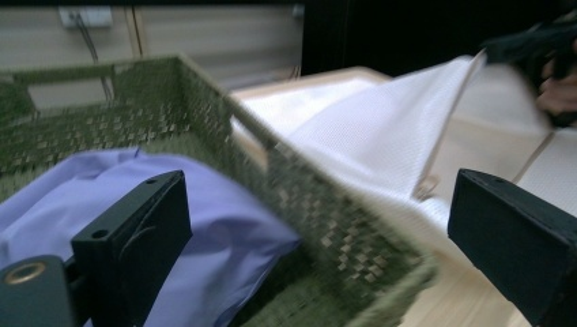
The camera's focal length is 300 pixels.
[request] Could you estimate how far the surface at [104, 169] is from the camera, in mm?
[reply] approximately 243 mm
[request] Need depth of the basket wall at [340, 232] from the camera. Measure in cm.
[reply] approximately 20.3 cm
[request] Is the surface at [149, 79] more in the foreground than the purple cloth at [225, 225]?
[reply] no
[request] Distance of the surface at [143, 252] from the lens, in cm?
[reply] approximately 6.9 cm
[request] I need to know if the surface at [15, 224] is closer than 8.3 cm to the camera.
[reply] no
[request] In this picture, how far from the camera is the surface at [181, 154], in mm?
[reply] approximately 394 mm
